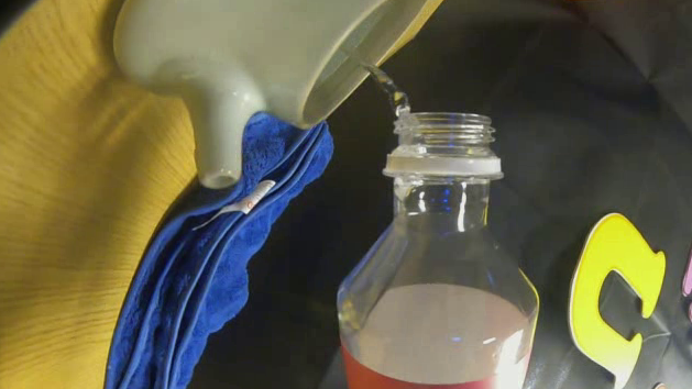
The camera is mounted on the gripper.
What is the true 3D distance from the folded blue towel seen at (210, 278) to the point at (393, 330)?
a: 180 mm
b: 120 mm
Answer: a
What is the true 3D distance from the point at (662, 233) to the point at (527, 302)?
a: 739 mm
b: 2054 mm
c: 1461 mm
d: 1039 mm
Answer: a
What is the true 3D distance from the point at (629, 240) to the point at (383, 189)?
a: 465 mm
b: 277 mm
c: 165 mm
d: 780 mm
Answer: a
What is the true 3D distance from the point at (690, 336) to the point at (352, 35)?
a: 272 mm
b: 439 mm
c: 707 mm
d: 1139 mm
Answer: d
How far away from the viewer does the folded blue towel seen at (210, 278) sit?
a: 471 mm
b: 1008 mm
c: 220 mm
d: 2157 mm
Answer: c
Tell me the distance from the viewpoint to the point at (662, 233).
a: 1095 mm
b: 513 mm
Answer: b
